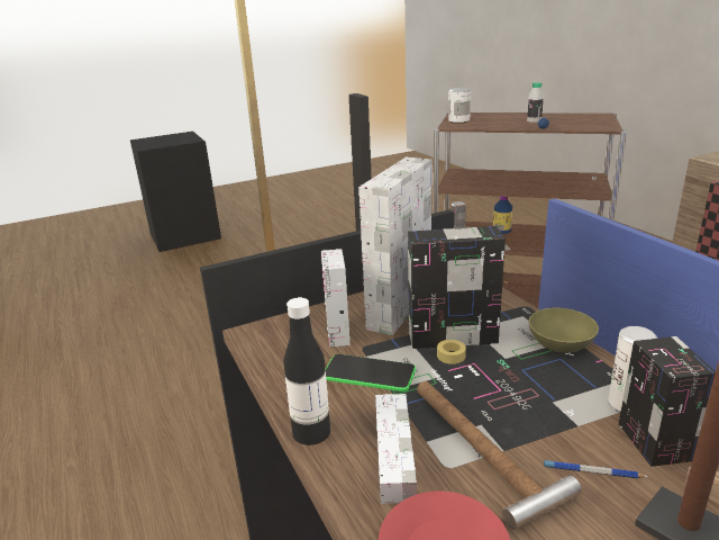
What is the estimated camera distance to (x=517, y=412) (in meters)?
0.940

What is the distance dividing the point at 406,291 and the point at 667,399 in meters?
0.537

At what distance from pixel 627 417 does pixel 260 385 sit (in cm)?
59.7

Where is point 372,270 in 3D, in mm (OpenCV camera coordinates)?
(25, 1, 1119)

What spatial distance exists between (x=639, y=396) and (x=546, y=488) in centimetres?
20.0

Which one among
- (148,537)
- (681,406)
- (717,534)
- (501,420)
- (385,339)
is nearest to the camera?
(717,534)

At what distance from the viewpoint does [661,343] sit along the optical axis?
828 millimetres

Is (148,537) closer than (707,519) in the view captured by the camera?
No

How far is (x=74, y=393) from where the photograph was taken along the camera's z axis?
2.579 m

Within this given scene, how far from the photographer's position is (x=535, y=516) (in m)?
0.740

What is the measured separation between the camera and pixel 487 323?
1.099m

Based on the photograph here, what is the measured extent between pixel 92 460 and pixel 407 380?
5.518 ft

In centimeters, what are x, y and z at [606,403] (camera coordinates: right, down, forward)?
(39.8, 21.5, 95.0)

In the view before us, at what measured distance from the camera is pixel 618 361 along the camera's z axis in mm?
901

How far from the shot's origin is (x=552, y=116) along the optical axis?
2077 millimetres

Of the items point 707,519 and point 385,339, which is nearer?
point 707,519

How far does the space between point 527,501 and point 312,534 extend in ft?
3.517

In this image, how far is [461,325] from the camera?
1098mm

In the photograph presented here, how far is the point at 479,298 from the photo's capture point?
1075 millimetres

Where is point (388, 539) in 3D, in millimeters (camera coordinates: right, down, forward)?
(35, 330, 720)

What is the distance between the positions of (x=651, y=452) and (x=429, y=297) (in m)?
0.427

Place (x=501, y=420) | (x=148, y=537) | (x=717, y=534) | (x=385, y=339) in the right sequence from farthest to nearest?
1. (x=148, y=537)
2. (x=385, y=339)
3. (x=501, y=420)
4. (x=717, y=534)
